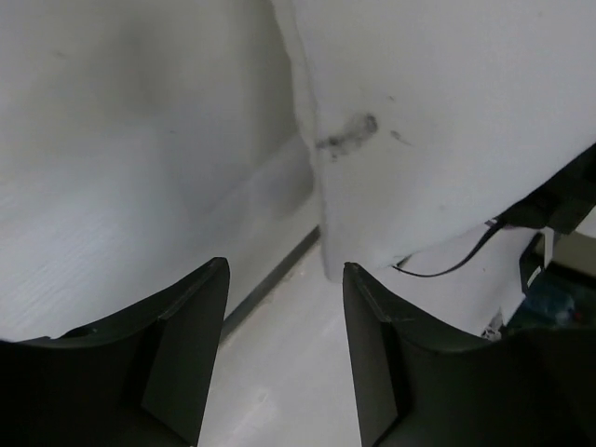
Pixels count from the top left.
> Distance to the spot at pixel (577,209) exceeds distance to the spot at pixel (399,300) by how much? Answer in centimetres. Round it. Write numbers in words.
Sixteen centimetres
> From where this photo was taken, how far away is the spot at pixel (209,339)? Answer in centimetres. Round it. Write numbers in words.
Twelve centimetres
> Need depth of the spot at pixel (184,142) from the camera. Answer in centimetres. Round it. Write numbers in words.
Twenty-two centimetres
